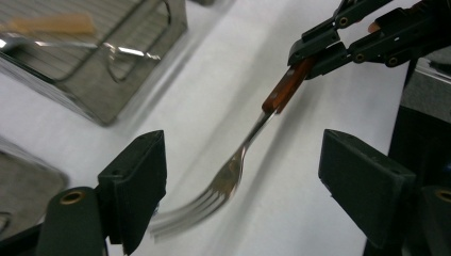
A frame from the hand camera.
Query: How much jaw opening does the brown wooden handle at (279, 97) require? Tell me briefly.
Result: Somewhere near 1.2 centimeters.
